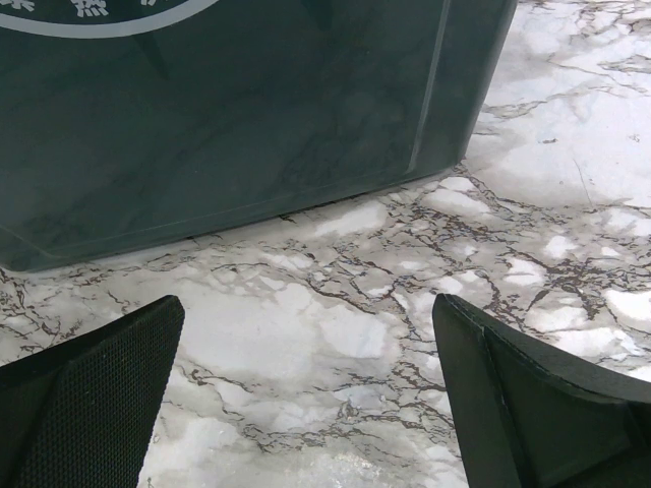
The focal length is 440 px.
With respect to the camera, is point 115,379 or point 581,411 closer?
point 581,411

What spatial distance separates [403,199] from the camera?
0.798ft

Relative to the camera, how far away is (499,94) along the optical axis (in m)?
0.279

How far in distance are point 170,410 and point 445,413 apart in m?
0.120

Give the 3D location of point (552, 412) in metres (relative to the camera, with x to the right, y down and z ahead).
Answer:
(0.038, 0.028, 0.072)

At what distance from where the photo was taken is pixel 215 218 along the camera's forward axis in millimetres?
224

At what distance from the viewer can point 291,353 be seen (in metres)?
0.204

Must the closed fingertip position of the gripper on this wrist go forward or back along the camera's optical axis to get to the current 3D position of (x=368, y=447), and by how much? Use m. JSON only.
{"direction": "forward", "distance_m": 0.030}

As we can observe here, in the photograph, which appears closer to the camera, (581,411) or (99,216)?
(581,411)

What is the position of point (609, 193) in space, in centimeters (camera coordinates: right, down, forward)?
(15.0, -2.7, 23.1)

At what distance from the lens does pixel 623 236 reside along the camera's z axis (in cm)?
21.7

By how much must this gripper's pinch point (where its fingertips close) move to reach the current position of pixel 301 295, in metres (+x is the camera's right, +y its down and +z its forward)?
(-0.005, 0.005, 0.070)

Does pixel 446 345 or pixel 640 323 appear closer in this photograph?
pixel 446 345

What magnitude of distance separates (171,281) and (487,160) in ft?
0.615

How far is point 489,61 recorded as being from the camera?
0.180 meters

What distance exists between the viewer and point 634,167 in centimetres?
23.8

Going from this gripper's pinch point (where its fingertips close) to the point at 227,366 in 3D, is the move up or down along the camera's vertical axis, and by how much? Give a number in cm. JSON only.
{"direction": "down", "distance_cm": 3.6}

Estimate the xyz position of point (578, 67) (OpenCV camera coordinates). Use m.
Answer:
(0.164, -0.115, 0.284)

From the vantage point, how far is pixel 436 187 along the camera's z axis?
0.805 ft

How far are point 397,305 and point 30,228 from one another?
6.82 inches

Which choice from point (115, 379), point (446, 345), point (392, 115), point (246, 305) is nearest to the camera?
point (115, 379)

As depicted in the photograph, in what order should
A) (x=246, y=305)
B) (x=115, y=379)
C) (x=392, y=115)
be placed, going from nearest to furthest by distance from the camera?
(x=115, y=379) → (x=392, y=115) → (x=246, y=305)

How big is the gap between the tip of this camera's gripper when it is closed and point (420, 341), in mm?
75

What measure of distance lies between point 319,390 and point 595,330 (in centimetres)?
12.6

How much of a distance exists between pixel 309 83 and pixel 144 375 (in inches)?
4.42

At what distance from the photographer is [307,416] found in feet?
0.617

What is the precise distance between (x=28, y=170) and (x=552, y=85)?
0.951 ft
